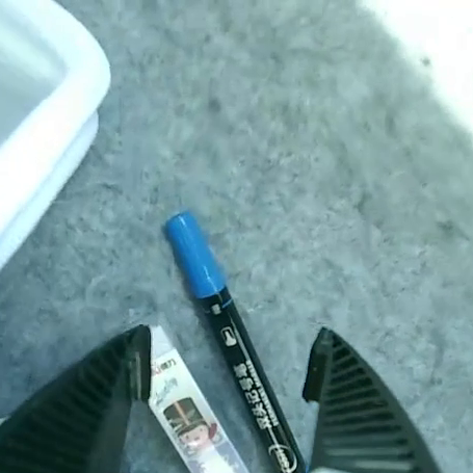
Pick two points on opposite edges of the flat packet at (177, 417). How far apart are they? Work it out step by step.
Actual size ≈ 1.6 cm
Edges: (162, 427), (206, 401)
Size in the image = √((206 - 162)² + (427 - 401)²) = 51 px
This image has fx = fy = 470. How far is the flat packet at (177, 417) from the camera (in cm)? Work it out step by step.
Depth = focal length × actual size / size in the image = 470 × 1.6 / 51 = 14.7 cm
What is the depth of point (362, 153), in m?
0.145
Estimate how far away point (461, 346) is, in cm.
15.9
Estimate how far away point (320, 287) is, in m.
0.153
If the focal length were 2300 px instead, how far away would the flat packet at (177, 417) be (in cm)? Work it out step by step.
Depth = focal length × actual size / size in the image = 2300 × 1.6 / 51 = 72.2 cm
